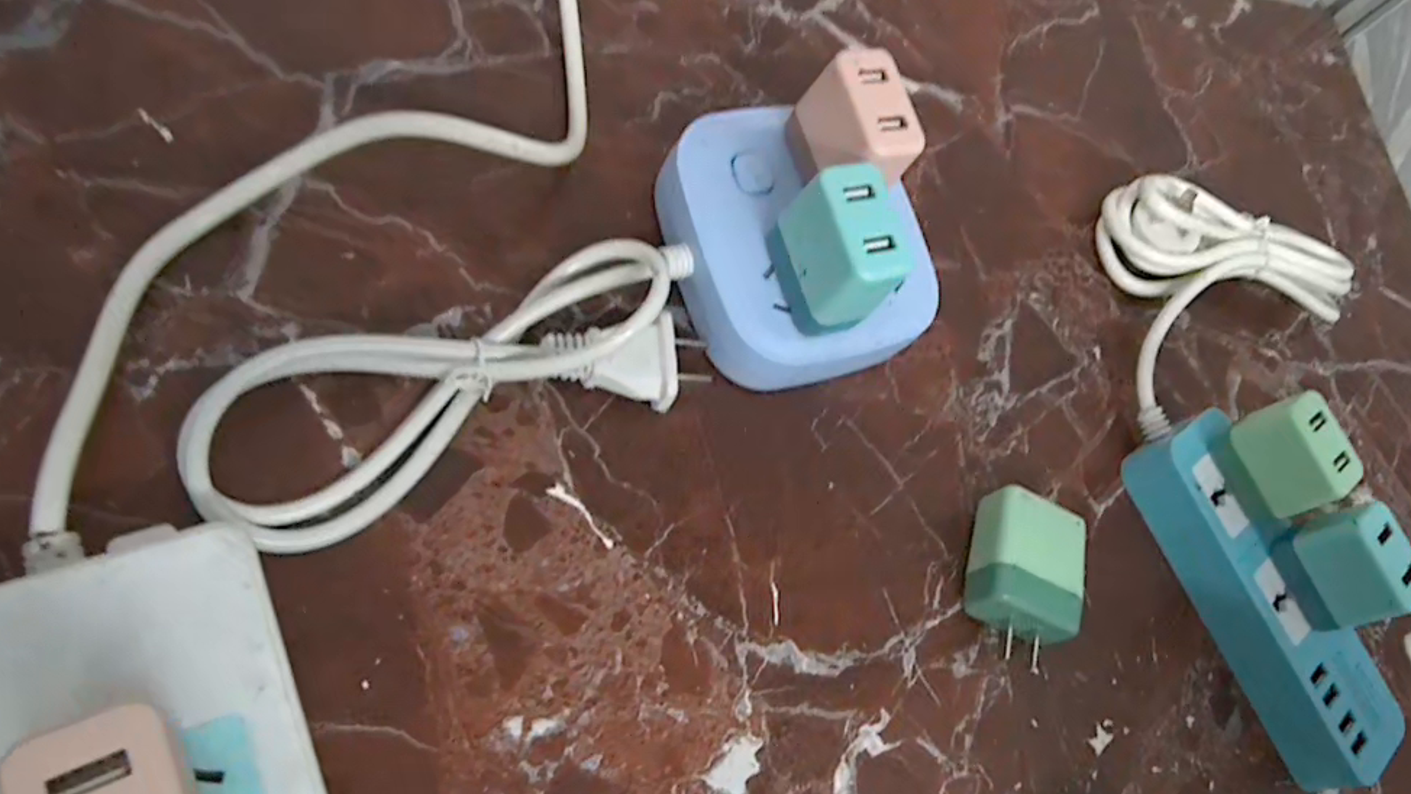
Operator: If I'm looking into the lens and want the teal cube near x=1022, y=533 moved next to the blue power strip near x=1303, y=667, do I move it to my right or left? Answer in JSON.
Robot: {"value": "left"}
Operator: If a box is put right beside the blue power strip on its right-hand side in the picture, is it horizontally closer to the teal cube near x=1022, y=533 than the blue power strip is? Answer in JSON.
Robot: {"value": "no"}
